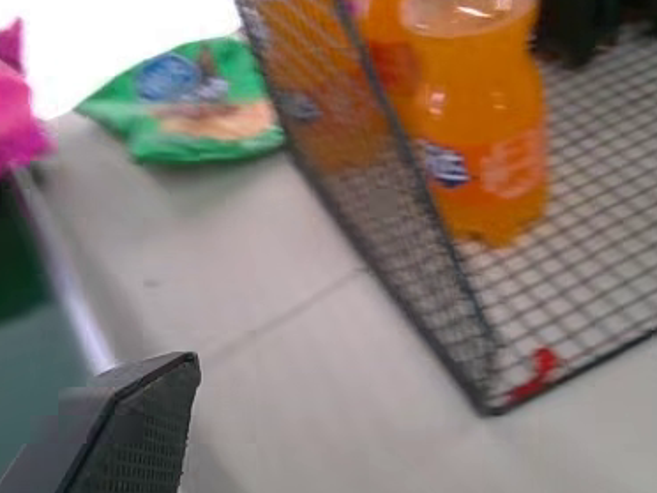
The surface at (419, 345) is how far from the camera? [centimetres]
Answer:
31.8 cm from the camera.
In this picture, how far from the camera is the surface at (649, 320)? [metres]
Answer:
About 0.295 m from the camera.
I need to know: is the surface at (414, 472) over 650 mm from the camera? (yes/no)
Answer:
no
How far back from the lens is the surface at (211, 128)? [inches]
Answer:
Around 18.6 in.
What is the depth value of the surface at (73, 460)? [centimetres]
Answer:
Roughly 6.8 cm.
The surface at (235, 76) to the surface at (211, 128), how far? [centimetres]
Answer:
About 7.2 cm.
